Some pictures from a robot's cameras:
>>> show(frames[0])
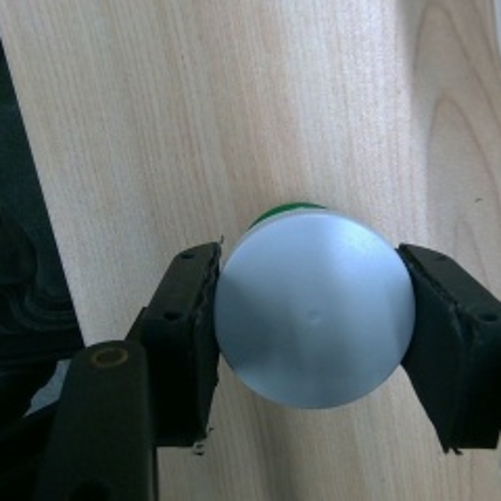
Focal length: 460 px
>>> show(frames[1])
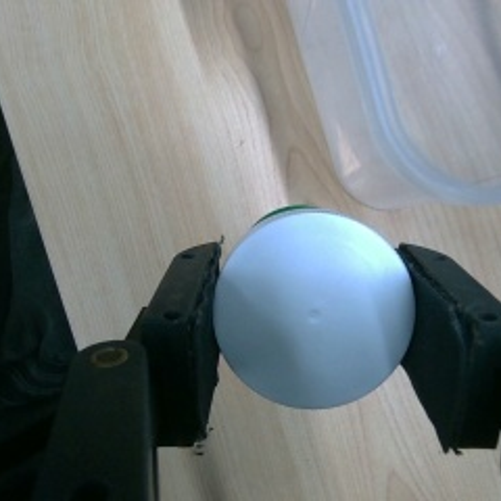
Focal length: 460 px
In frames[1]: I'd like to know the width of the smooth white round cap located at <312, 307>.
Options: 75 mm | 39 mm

39 mm

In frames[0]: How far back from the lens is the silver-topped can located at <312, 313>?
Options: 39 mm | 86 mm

86 mm

